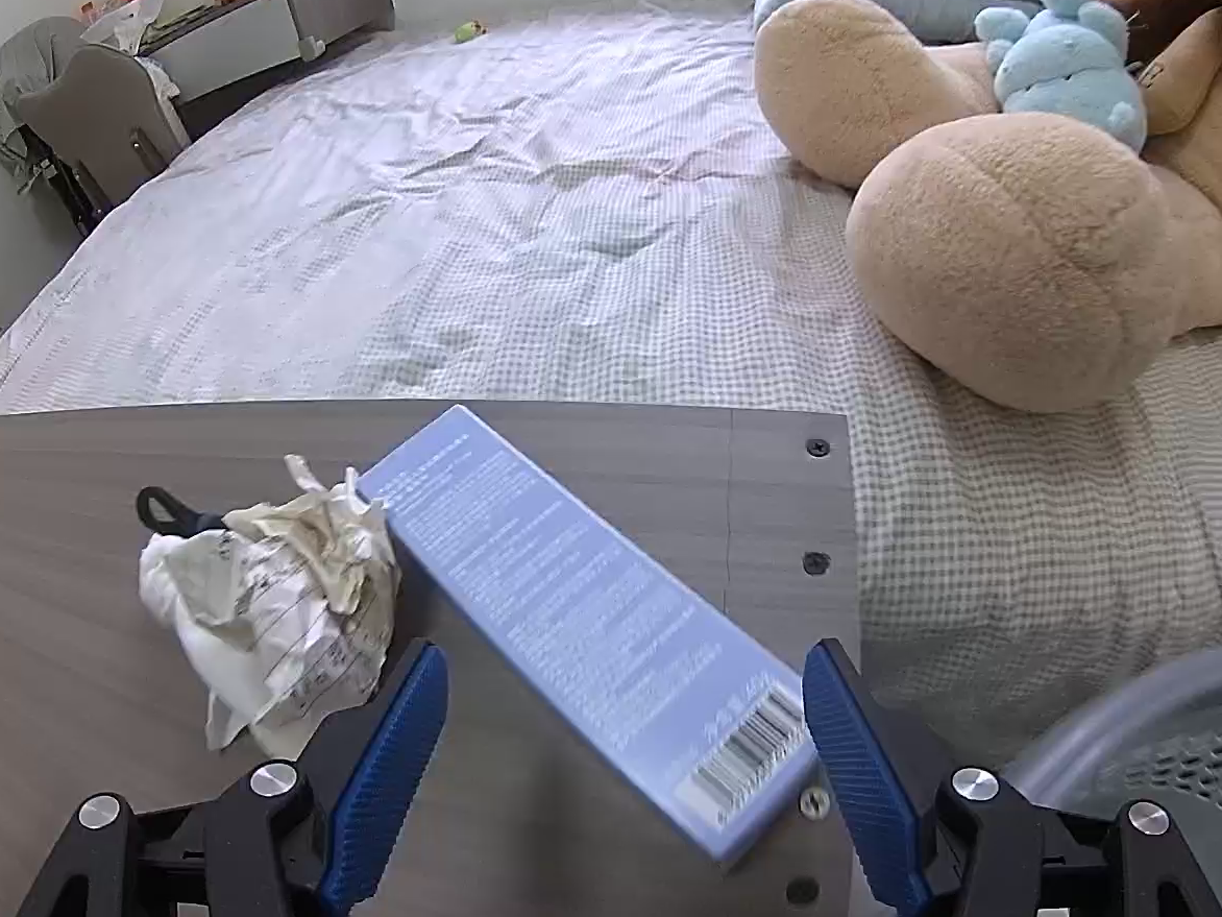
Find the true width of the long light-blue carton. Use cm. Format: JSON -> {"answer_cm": 4.4}
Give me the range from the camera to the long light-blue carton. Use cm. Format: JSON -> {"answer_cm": 15.4}
